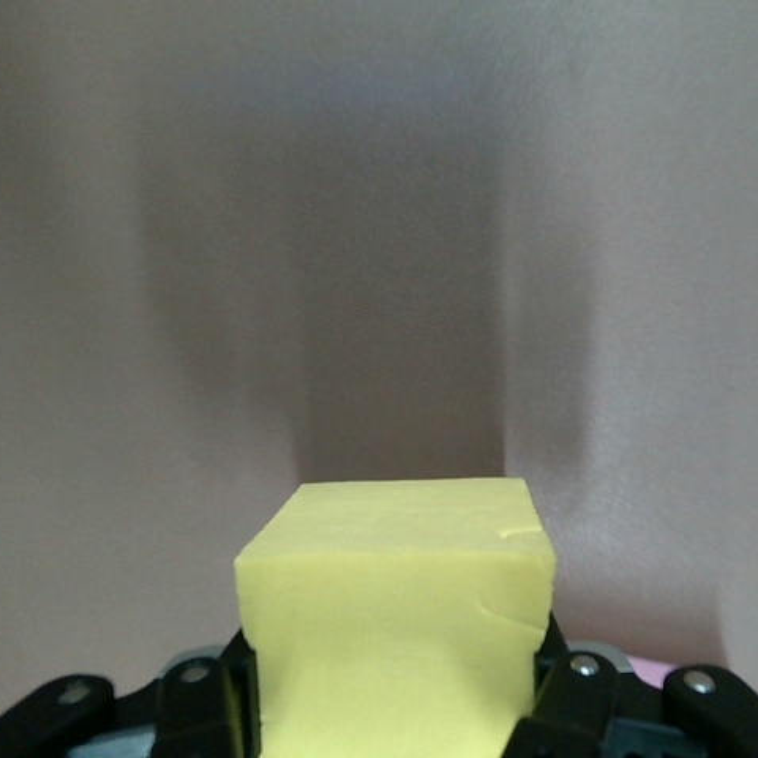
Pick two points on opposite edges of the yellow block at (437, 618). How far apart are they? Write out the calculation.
Physical size ~ 5.9 cm
Edge pixels: (242, 618), (547, 618)
Size in the image = 547 - 242 = 305 px
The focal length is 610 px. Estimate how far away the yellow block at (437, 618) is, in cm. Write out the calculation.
Distance from the camera = focal length * physical size / size in the image = 610 * 5.9 / 305 = 11.8 cm
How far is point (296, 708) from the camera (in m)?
0.12
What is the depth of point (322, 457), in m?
0.21
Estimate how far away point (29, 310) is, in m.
0.21
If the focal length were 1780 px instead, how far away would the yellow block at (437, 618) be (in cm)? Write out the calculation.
Distance from the camera = focal length * physical size / size in the image = 1780 * 5.9 / 305 = 34.4 cm
